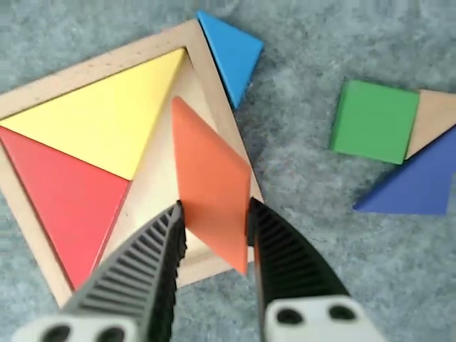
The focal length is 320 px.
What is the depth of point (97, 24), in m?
0.154
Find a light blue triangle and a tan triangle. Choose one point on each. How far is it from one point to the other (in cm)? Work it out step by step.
Light blue triangle: at (231, 50), depth ~ 15.0 cm
Tan triangle: at (434, 117), depth ~ 15.2 cm
Gap across the image ~ 10.1 cm
Depth gap = 15.2 - 15.0 = 0.2 cm
Straight-line distance = sqrt(gap across the image**2 + depth gap**2) = sqrt(10.1**2 + 0.2**2) = 10.1 cm
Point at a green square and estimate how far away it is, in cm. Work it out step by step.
Position in the image: (374, 121)
Opposite edges: (336, 114), (412, 129)
Apparent size = sqrt((412 - 336)**2 + (129 - 114)**2) = 77 px
Actual size ~ 3.5 cm
Depth = focal length * actual size / apparent size = 320 * 3.5 / 77 = 14.5 cm
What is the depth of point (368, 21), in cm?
14.9
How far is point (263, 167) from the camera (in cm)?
16.2
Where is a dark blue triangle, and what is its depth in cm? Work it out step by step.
Position in the image: (420, 182)
Opposite edges: (402, 165), (439, 215)
Apparent size = sqrt((439 - 402)**2 + (215 - 165)**2) = 62 px
Actual size ~ 3.2 cm
Depth = focal length * actual size / apparent size = 320 * 3.2 / 62 = 16.5 cm
